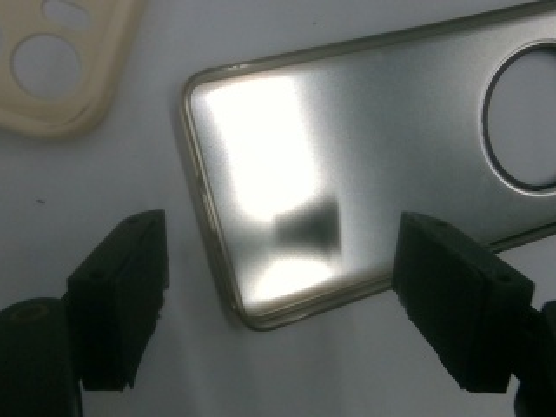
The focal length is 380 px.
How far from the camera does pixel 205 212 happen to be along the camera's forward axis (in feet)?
0.384

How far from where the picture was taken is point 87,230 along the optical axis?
0.352ft

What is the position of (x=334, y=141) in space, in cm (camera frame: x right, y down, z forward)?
(1.8, -2.2, 12.8)

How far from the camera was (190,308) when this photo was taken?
0.118 m

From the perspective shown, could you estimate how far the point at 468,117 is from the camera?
0.466 feet

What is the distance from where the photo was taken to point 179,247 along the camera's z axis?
11.6 centimetres

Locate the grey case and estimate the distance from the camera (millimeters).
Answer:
(367,157), 132 millimeters

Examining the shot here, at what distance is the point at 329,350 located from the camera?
5.24 inches

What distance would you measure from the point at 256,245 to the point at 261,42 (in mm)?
64

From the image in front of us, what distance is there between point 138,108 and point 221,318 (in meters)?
0.070

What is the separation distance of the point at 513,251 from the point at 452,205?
33 millimetres

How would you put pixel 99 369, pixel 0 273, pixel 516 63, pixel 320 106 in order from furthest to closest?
1. pixel 516 63
2. pixel 320 106
3. pixel 0 273
4. pixel 99 369

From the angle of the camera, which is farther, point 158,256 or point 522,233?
point 522,233

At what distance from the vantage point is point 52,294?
0.106 m

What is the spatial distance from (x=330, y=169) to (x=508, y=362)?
7.4 centimetres

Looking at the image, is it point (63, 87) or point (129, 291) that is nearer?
point (129, 291)

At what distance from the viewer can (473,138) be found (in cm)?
14.3

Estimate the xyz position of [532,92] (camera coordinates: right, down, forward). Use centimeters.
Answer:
(9.5, -4.4, 14.9)
